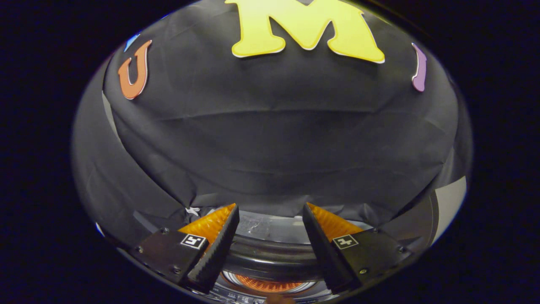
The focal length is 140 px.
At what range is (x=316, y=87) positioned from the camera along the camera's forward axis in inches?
9.84

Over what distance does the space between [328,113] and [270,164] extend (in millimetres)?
253

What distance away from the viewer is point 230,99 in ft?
0.97

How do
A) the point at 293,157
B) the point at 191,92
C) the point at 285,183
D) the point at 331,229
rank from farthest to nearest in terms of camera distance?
the point at 285,183 > the point at 293,157 > the point at 191,92 > the point at 331,229

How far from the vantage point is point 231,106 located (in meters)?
0.31

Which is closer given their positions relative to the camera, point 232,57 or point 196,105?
point 232,57

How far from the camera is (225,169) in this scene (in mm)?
490

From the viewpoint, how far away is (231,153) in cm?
43.0

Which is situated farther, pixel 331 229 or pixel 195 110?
pixel 195 110

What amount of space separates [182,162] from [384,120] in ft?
2.54

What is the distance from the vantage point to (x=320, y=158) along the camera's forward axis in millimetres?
399

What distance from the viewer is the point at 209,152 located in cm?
44.3

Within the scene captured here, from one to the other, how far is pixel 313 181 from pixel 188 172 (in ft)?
1.82

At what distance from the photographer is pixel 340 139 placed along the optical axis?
34.3 centimetres

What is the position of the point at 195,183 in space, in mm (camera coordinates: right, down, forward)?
(-393, 176, 589)

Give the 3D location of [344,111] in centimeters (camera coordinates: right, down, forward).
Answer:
(17.0, -11.7, 28.2)

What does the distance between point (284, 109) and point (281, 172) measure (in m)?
0.25

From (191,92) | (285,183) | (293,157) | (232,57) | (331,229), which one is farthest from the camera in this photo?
(285,183)

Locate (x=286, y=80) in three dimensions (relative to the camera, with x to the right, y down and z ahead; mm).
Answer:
(26, -178, 248)

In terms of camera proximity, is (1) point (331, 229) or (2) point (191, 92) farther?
(2) point (191, 92)

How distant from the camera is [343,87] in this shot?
237 mm

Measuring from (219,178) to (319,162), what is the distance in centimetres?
39.8

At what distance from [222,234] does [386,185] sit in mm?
675
